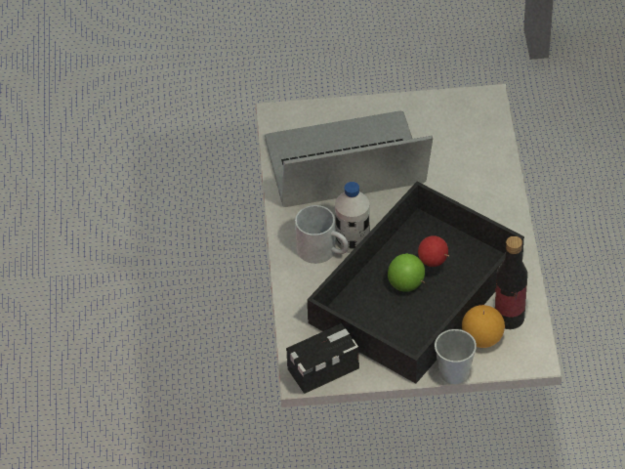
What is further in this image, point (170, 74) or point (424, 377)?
point (170, 74)

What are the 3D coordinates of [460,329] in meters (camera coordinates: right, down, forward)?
(0.291, 0.187, 4.285)

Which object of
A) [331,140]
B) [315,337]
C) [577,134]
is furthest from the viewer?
[577,134]

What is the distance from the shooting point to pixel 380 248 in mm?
4433

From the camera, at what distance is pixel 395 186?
4534mm

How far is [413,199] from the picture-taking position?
4.46 meters

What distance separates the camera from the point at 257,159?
564.0cm

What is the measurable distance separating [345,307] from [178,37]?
5.893 feet

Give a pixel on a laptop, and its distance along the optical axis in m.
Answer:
[349, 164], 4.401 m

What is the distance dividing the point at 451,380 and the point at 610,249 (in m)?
1.32

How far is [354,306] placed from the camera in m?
4.34

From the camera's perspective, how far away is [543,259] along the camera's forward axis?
5395mm

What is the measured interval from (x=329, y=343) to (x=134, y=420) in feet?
3.43

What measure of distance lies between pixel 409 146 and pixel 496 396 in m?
0.96

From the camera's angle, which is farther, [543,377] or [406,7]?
[406,7]

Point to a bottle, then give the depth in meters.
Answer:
(352, 216), 4.346 meters

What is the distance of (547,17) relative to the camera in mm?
5728

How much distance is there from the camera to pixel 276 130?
15.294 ft

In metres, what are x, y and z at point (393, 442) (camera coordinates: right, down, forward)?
(0.187, 0.482, 5.051)
